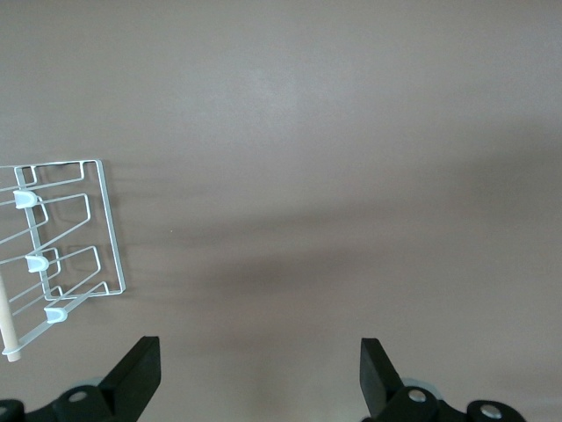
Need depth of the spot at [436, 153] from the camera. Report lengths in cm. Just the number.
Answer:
53.9
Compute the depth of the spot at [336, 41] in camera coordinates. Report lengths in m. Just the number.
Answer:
0.502
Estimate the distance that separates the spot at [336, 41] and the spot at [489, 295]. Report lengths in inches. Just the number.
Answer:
19.6
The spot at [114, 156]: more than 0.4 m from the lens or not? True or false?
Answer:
True.
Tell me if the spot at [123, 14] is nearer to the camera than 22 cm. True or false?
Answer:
False.
